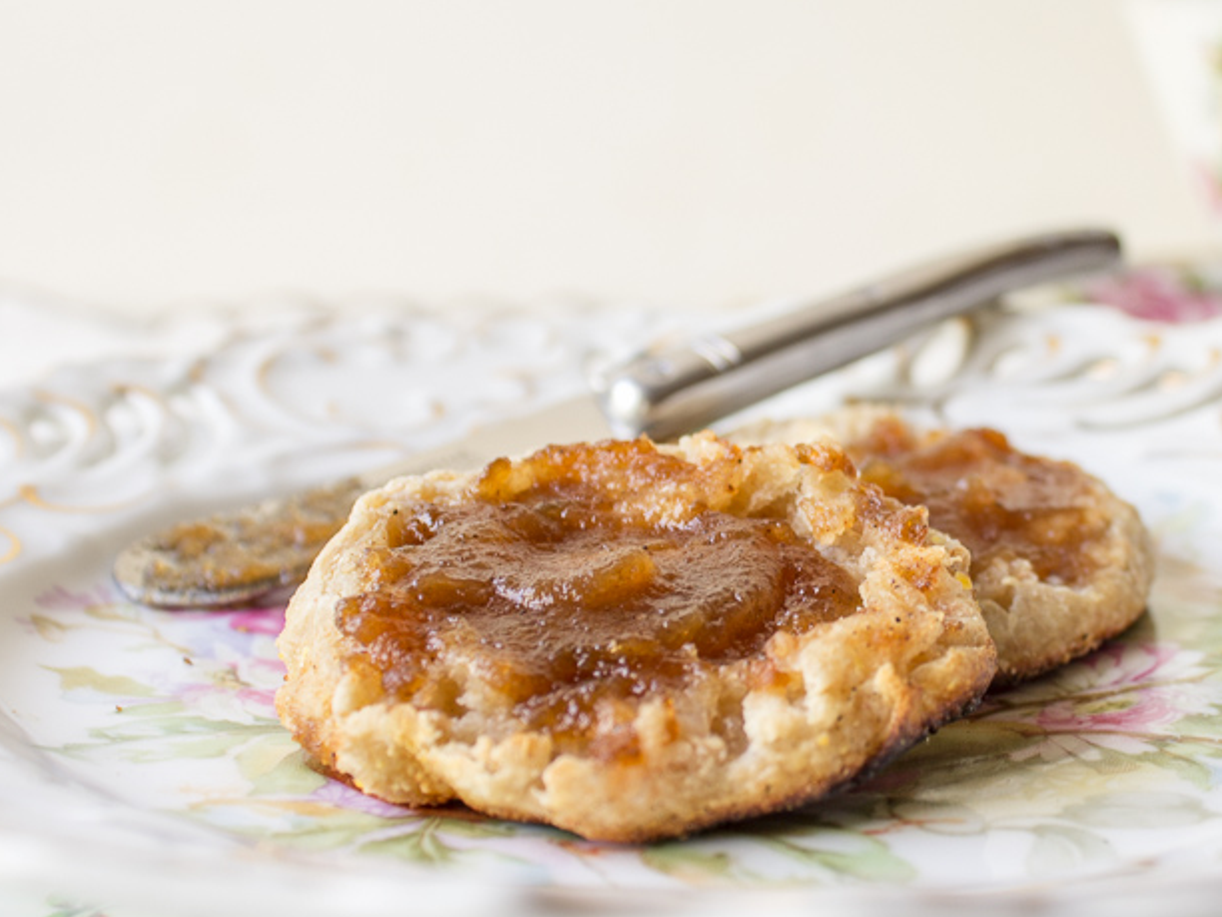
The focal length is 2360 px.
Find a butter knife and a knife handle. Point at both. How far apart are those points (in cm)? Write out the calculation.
Butter knife: pixel (608, 414), depth ≈ 33.7 cm
Knife handle: pixel (827, 334), depth ≈ 35.4 cm
Difference across the image ≈ 3.4 cm
Depth difference = 35.4 - 33.7 = 1.7 cm
Distance = sqrt(difference across the image^2 + depth difference^2) = sqrt(3.4^2 + 1.7^2) = 3.8 cm
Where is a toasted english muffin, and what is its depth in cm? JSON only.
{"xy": [631, 638], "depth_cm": 25.4}
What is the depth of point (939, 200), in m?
0.563
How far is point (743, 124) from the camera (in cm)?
56.3
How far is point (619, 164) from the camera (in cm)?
56.7
